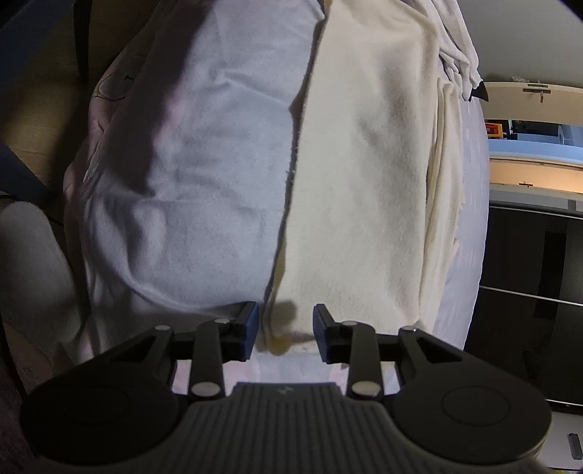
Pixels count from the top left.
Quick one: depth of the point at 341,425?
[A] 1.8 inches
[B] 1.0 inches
[A] 1.8 inches
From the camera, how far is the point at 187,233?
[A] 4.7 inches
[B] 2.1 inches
[A] 4.7 inches
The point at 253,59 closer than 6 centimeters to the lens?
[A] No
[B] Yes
[A] No
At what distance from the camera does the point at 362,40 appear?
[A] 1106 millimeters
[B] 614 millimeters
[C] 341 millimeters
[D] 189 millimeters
[D] 189 millimeters
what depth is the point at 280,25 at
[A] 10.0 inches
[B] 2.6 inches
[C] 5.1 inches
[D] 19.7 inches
[C] 5.1 inches
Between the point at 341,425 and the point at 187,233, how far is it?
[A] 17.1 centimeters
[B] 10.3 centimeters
[B] 10.3 centimeters
